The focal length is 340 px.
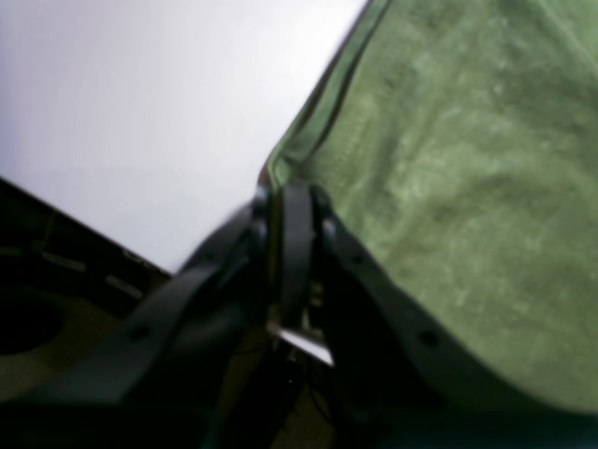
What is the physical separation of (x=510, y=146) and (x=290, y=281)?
0.116m

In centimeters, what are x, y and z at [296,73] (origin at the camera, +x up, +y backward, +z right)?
(5.3, -11.9, -0.1)

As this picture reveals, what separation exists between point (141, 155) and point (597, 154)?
19.0 cm

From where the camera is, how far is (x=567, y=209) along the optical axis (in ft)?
0.508

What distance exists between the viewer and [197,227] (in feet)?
0.384

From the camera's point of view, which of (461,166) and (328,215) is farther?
(461,166)

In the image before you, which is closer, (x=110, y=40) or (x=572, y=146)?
(x=110, y=40)

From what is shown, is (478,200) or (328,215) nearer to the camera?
(328,215)

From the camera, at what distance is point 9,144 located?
103 mm

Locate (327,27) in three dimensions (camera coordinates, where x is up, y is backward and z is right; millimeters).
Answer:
(69, -120, 10)

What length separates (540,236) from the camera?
0.155m

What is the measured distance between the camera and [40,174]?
0.346 ft

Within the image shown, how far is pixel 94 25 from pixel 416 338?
5.10 inches

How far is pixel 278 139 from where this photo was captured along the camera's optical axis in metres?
0.120

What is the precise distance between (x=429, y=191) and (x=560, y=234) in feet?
0.222

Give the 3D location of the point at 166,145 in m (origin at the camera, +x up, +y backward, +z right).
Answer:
(0.027, -0.112, -0.045)

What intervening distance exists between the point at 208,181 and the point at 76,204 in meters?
0.044

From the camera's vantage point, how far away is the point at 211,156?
0.378 ft

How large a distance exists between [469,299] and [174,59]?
0.496ft

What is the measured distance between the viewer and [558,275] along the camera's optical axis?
15.8 centimetres

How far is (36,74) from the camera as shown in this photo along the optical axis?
103 millimetres
